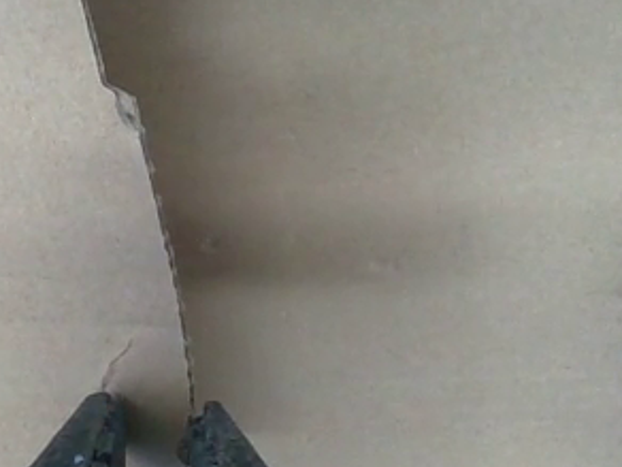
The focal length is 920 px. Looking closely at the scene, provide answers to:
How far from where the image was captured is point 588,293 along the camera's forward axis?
7.64 inches

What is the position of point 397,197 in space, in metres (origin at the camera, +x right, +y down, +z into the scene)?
(0.017, -0.007, 0.193)

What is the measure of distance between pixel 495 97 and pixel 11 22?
91mm

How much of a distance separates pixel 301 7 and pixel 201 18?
0.067 ft

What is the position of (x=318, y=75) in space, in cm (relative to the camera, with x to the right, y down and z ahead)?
(0.1, -3.1, 18.8)

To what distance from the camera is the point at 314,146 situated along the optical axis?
7.58 inches

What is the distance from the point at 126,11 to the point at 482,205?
0.082m

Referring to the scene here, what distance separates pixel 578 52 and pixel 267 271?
0.075 metres

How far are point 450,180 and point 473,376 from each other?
4.4 centimetres

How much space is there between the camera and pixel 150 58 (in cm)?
19.2

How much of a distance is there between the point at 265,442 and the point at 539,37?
0.355 feet

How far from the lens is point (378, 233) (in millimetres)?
197

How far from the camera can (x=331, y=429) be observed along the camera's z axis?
21.5 cm

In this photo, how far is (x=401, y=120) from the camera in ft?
0.617

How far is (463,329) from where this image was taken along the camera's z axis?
0.201 metres

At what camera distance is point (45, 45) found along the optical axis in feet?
0.546

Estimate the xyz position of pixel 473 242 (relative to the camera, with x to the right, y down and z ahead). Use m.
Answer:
(0.032, 0.002, 0.194)

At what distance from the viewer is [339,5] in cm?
18.2
